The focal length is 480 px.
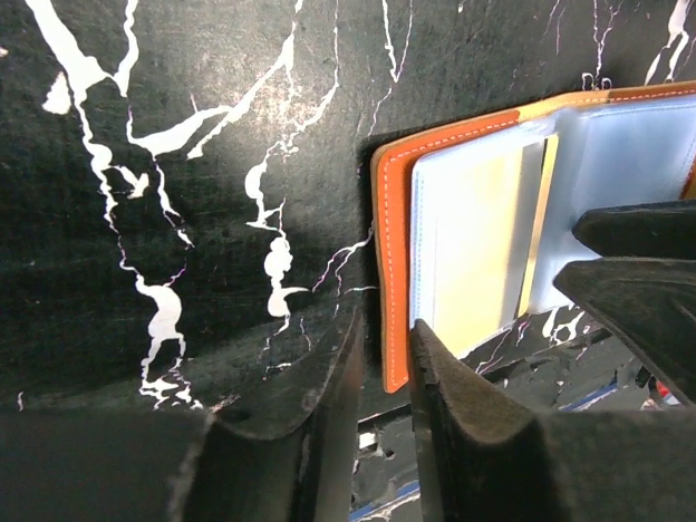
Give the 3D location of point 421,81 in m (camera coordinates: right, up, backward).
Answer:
(0.021, 0.051, -0.136)

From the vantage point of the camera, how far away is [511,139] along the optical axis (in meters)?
0.156

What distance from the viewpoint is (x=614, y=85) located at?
0.180 m

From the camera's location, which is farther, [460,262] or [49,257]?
[460,262]

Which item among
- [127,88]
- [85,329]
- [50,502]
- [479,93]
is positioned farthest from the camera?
[479,93]

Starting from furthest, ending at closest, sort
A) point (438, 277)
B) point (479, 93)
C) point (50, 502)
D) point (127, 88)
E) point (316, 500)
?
point (438, 277) > point (479, 93) > point (127, 88) > point (316, 500) > point (50, 502)

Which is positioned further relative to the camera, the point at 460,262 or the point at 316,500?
the point at 460,262

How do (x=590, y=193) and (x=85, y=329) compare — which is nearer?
(x=85, y=329)

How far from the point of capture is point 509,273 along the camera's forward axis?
0.191m

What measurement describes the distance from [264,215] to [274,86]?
0.034 metres

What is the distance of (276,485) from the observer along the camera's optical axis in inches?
2.08

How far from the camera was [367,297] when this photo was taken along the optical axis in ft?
0.562

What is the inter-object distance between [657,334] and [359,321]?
101 millimetres

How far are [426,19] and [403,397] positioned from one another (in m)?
0.157

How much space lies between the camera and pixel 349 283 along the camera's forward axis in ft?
0.537

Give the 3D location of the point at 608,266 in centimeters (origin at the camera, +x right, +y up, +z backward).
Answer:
(8.6, -0.2, -15.2)

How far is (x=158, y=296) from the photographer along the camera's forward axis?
0.131m

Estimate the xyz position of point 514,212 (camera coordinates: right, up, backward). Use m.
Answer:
(0.062, 0.018, -0.173)

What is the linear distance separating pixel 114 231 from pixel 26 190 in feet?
0.062

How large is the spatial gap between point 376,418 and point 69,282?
147 millimetres

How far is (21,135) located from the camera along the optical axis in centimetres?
9.9

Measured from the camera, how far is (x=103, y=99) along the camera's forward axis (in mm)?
102

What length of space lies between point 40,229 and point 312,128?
66mm
